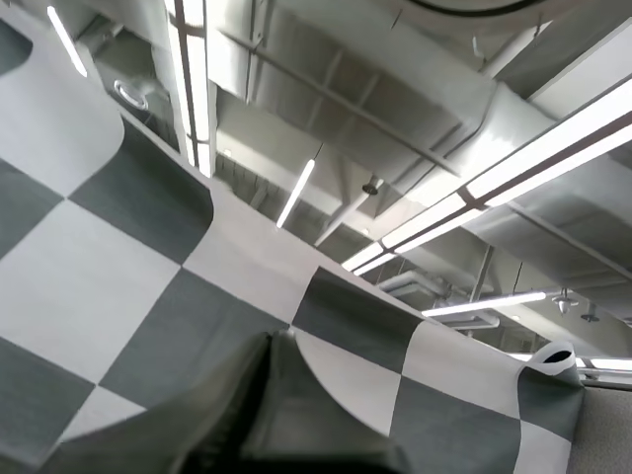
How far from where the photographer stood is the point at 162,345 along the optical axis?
1.383 ft

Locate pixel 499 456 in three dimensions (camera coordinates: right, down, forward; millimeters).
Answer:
(218, 260, 457)

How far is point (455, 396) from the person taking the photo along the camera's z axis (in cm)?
48.5

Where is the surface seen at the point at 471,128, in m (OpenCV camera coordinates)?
(0.805, -0.590, 2.004)

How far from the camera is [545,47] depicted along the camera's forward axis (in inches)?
76.72

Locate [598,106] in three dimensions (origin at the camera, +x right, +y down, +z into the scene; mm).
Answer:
(1058, -509, 1429)

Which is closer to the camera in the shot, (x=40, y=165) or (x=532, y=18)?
(x=40, y=165)

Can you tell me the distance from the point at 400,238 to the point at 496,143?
3.519 feet

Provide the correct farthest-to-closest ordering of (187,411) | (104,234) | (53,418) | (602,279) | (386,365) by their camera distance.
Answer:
(602,279)
(386,365)
(104,234)
(53,418)
(187,411)

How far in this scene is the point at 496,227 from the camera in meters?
2.69

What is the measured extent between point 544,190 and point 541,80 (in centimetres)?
60.8

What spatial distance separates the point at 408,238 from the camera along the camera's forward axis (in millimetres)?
2875

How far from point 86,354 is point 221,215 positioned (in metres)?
0.22

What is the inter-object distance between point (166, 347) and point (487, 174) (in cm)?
195.8

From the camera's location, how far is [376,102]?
214.6 centimetres

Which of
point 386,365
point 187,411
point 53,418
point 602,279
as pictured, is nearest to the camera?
point 187,411

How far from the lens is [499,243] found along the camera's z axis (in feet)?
9.31

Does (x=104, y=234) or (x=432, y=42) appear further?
(x=432, y=42)

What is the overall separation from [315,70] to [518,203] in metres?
1.49

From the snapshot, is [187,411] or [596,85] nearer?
[187,411]

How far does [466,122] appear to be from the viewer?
1993mm

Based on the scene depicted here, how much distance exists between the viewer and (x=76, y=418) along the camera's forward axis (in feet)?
1.19

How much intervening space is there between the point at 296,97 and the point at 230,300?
2.17 meters
